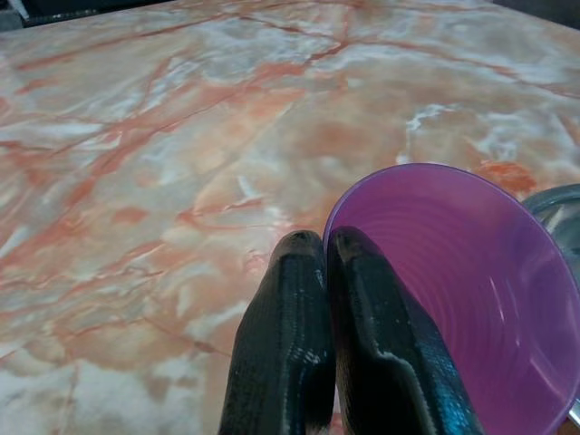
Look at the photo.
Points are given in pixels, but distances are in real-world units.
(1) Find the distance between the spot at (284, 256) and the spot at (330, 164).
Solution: Roughly 24.3 centimetres.
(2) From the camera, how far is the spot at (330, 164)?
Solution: Roughly 31.2 centimetres.
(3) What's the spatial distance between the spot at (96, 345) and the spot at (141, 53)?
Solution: Roughly 41.5 centimetres.
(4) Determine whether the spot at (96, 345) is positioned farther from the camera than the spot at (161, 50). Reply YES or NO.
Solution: NO.
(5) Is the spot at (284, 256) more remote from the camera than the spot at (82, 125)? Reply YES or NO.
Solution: NO.
